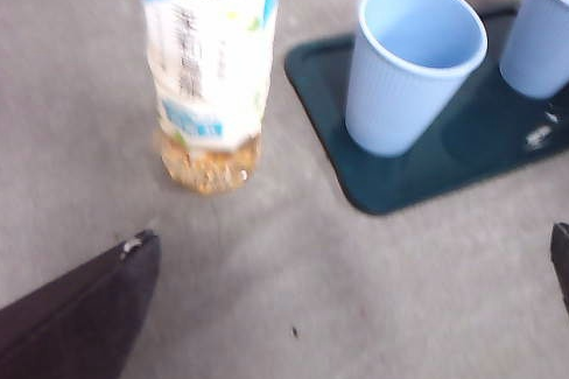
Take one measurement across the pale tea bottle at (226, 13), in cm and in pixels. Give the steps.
Actual size ≈ 6.1 cm
Endpoints: (146, 24), (278, 6)
Size in pixels = √((278 − 146)² + (24 − 6)²) = 133 px
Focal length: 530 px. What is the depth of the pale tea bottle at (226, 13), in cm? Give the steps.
Depth = focal length × actual size ÷ size in pixels = 530 × 6.1 ÷ 133 = 24.3 cm
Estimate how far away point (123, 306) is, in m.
0.106
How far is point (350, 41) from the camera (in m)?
0.458
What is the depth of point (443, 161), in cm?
40.5
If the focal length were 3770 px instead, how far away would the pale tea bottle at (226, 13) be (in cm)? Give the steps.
Depth = focal length × actual size ÷ size in pixels = 3770 × 6.1 ÷ 133 = 172.9 cm
